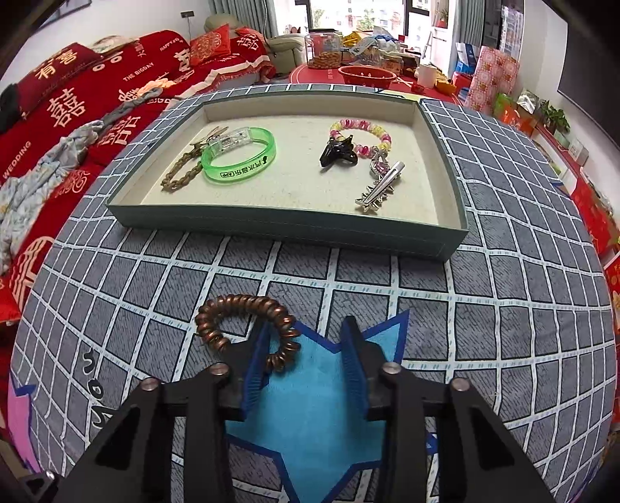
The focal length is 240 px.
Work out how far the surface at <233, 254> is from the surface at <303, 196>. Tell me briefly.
~2.7 inches
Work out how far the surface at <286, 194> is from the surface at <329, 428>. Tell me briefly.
~6.4 inches
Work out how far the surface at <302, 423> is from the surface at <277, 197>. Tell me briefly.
~6.2 inches
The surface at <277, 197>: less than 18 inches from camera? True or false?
True
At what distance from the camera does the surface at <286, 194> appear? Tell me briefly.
Roughly 7.2 inches.
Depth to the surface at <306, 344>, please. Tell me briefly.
Maybe 4.9 inches.
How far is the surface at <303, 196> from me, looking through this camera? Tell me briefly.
Somewhere near 7.0 inches.
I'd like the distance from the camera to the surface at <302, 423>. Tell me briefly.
The surface at <302, 423> sits about 4.1 inches away.
